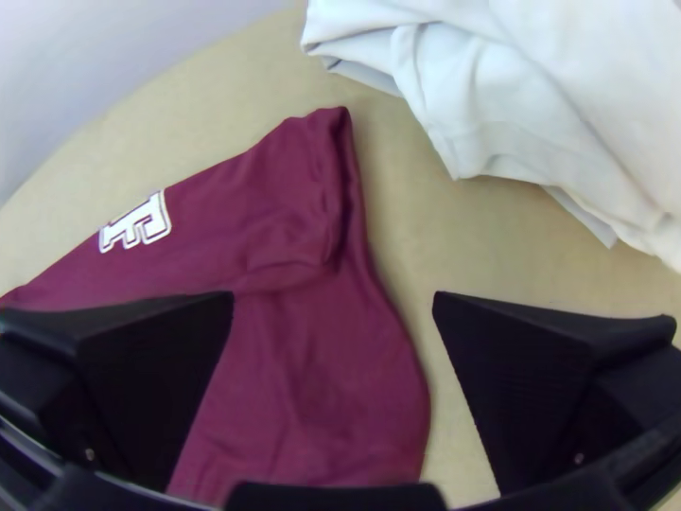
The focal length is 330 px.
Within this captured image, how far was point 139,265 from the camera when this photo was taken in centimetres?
23.9

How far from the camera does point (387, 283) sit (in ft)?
0.68

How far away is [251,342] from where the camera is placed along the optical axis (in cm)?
22.1

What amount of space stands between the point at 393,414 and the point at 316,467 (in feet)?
0.24

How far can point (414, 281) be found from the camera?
203mm

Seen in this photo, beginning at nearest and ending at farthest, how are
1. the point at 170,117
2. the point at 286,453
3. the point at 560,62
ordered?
the point at 560,62
the point at 286,453
the point at 170,117

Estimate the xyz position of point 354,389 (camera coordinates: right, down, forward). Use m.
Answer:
(0.009, 0.088, 0.200)

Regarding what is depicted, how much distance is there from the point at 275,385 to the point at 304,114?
20.5 cm

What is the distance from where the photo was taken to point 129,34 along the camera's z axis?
0.28 m

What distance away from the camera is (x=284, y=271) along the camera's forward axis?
0.689ft

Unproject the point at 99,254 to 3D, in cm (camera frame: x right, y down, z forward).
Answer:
(-23.4, 0.6, 25.4)

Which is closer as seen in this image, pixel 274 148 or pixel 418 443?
pixel 418 443

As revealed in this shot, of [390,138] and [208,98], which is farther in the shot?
[208,98]

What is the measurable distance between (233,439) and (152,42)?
47.3 centimetres

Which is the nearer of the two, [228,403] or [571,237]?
[571,237]

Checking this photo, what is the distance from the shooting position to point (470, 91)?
0.14m

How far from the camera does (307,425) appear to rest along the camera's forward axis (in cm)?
20.5

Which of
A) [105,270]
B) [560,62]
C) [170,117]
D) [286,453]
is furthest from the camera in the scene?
[170,117]

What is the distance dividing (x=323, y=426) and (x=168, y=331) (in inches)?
6.70

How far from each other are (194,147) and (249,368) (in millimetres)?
194

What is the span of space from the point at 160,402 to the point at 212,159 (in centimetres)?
23.2

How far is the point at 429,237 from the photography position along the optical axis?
0.20 meters

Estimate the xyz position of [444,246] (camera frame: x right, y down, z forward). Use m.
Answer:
(0.066, -0.005, 0.201)
